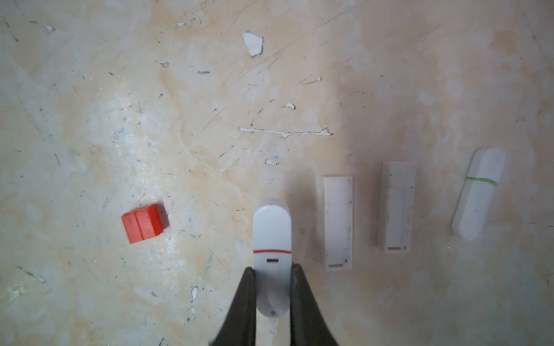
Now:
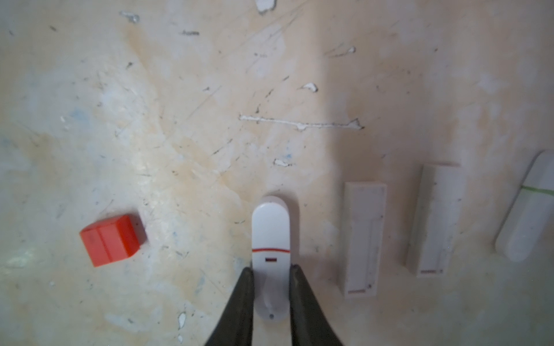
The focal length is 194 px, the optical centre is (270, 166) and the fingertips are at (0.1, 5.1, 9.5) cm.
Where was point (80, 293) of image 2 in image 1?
[116, 269]
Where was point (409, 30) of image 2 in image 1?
[360, 63]
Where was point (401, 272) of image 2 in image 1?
[373, 250]
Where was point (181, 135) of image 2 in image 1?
[196, 143]
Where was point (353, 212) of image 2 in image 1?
[327, 199]
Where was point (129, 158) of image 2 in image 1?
[158, 161]
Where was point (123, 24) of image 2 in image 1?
[158, 69]
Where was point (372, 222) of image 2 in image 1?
[342, 206]
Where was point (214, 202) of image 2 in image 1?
[220, 194]
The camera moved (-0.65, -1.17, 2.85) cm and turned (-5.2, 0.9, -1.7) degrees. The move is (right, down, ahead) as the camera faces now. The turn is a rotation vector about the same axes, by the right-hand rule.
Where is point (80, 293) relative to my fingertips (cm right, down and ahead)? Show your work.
Match in image 1: (116, 269)
Lens distortion: small
Without the rotation = (116, 269) rotated by (5.2, -0.9, 1.7) degrees = (115, 244)
Disparity in y = 244 - 293 = -49 px
Pixels from centre = 244 - 166 = 78 px
Depth = (focal length * move down - pixels from centre * move ahead) / disparity = (194 * (-1.17) - 78 * 2.85) / (-49) = (-226.98 - 222.3) / (-49) = -449.28 / (-49) = 9.2 cm
Right of the camera ~ -8.9 cm
Down from the camera ~ 5.6 cm
From the fingertips = (right, down, depth) - fingertips = (-8.9, 5.6, 9.2) - (0.1, 5.1, 9.5) = (-9.0, 0.5, -0.3) cm
Is that point where the fingertips would close? no
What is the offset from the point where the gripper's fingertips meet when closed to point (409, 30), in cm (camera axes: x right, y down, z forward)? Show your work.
Match in image 1: (360, 63)
Lens distortion: small
Without the rotation = (360, 63) rotated by (5.2, -0.9, 1.7) degrees = (364, 43)
Disparity in x = 364 - 409 = -45 px
Pixels from centre = 364 - 270 = 94 px
Depth = (focal length * move right - pixels from centre * move ahead) / disparity = (194 * (-0.65) - 94 * 2.85) / (-45) = (-126.1 - 267.9) / (-45) = -394 / (-45) = 8.8 cm
Right of the camera ~ 6.3 cm
Down from the camera ~ -5.7 cm
From the fingertips = (right, down, depth) - fingertips = (6.3, -5.7, 8.8) - (0.1, 5.1, 9.5) = (6.2, -10.8, -0.7) cm
Is that point where the fingertips would close? no
